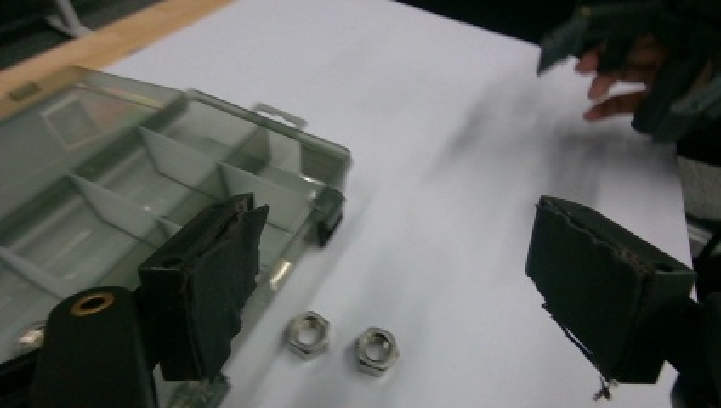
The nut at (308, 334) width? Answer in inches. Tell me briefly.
About 0.9 inches.
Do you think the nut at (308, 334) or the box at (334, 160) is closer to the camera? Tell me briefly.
The nut is nearer the lens.
